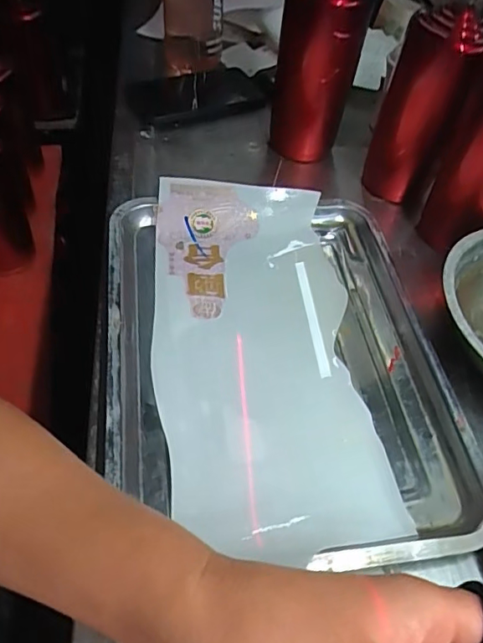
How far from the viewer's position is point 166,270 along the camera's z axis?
1.495 feet

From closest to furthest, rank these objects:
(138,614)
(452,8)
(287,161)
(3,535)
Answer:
(138,614) → (3,535) → (452,8) → (287,161)

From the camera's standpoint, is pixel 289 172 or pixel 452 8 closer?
pixel 452 8

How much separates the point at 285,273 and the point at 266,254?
0.108 feet

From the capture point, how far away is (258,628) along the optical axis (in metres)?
0.160

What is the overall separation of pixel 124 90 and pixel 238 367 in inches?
18.95

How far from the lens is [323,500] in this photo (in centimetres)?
33.3

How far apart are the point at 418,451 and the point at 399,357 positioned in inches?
3.33

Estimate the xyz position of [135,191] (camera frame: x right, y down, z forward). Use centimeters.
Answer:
(-10.2, -12.5, 49.9)

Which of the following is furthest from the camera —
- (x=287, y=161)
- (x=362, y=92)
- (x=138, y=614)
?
(x=362, y=92)

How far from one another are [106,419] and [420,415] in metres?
0.233

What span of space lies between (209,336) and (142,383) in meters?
0.069

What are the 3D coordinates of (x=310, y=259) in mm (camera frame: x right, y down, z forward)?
(67, -58, 482)

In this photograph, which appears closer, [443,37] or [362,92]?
[443,37]

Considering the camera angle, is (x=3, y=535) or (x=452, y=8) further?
(x=452, y=8)

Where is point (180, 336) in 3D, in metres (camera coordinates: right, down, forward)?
(-0.049, 0.012, 0.411)

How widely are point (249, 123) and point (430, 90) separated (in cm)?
22.9

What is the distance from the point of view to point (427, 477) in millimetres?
351

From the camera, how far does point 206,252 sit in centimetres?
47.6

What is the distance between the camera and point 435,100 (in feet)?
1.663

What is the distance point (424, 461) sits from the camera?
35.9 cm

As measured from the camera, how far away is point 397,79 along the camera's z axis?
0.510 metres

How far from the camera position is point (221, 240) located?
48.3 centimetres
